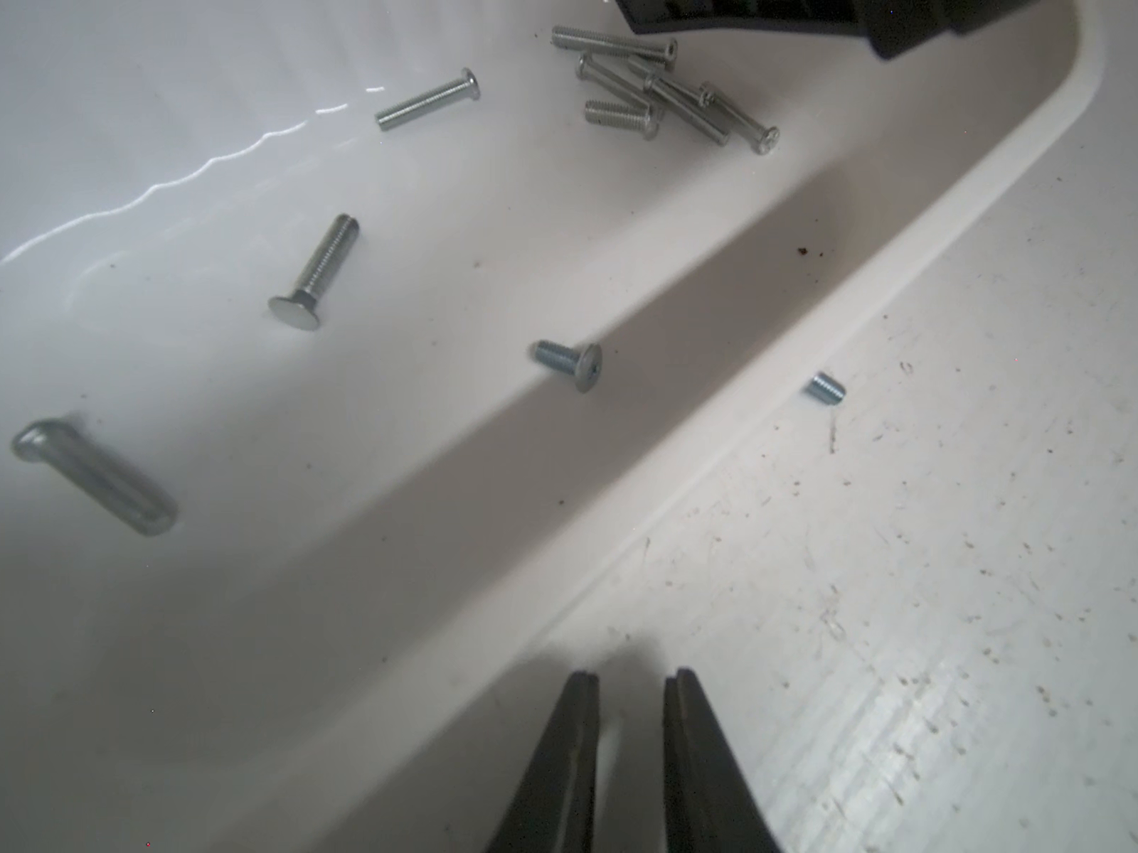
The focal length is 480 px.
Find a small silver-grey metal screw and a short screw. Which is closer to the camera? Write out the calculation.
Small silver-grey metal screw: pixel (294, 309), depth ≈ 11.9 cm
Short screw: pixel (763, 137), depth ≈ 15.7 cm
Depths: 11.9 < 15.7
Closer to the camera: small silver-grey metal screw
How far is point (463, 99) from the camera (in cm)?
15.4
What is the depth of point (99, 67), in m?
0.112
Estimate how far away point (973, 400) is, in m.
0.136
